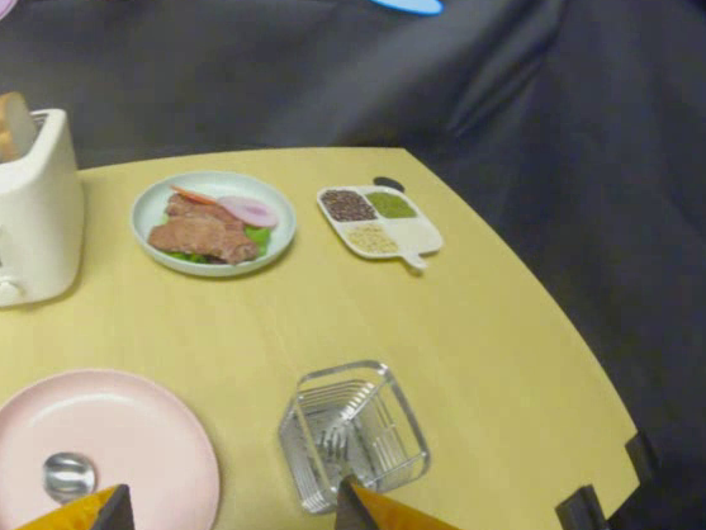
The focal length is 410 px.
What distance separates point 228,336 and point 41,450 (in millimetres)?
216

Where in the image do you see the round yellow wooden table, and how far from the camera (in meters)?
[515,367], 0.466 meters

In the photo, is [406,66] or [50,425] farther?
[406,66]

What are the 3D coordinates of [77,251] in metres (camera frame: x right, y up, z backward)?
(-0.294, 0.028, -0.382)

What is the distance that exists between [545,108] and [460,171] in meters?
0.303

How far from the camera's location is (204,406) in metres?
0.317

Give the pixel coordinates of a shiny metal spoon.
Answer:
(69,476)

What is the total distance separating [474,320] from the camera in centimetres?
51.0

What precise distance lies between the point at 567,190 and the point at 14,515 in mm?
1065

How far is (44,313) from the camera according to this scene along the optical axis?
1.082ft

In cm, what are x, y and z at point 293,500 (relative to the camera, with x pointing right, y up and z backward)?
(-3.7, -21.1, -27.6)

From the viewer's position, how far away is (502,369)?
0.456 meters

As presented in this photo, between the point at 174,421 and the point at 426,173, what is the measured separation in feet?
2.373

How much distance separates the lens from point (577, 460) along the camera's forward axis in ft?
1.244

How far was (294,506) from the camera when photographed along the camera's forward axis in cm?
27.2

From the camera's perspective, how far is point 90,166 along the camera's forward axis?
614 mm

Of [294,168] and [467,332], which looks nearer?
[467,332]

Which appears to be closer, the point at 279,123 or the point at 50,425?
the point at 50,425

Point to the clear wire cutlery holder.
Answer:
(353, 434)

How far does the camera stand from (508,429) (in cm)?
39.1
